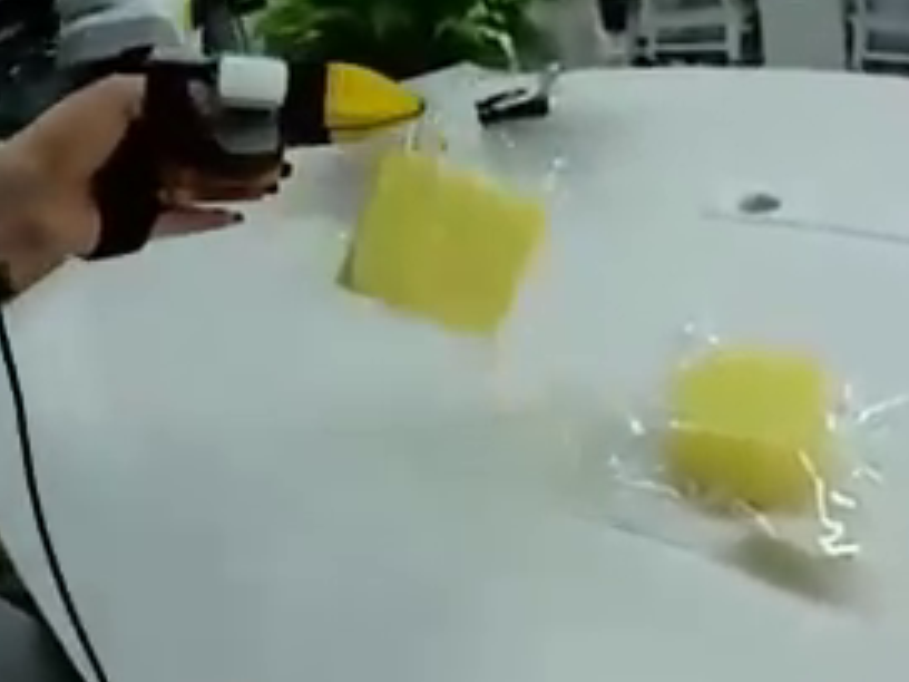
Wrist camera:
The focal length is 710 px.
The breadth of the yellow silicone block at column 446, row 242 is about eight centimetres.
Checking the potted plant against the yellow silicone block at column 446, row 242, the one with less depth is the yellow silicone block.
